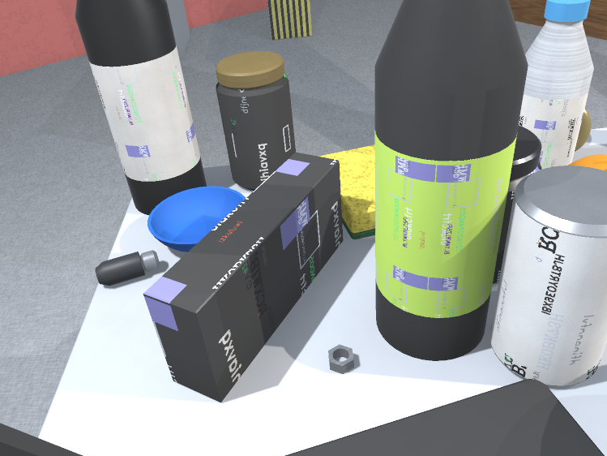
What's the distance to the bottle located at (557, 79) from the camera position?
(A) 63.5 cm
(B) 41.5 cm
(B) 41.5 cm

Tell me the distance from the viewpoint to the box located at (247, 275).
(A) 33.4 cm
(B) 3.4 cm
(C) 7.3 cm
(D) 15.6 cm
(A) 33.4 cm

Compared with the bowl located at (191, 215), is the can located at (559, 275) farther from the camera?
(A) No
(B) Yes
(A) No

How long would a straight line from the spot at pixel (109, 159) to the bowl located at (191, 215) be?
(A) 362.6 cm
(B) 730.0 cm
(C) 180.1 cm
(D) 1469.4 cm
(C) 180.1 cm

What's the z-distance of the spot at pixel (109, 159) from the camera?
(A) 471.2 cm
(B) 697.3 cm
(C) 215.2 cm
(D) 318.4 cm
(C) 215.2 cm

